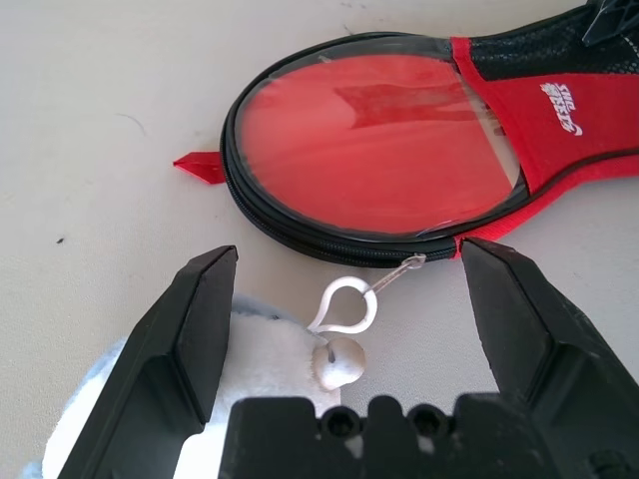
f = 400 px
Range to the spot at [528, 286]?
It's 8.5 centimetres away.
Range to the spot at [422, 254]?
It's 19.5 centimetres away.
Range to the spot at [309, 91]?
It's 25.7 centimetres away.
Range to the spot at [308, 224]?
It's 19.9 centimetres away.
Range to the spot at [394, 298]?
It's 18.8 centimetres away.
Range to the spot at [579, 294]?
It's 19.2 centimetres away.
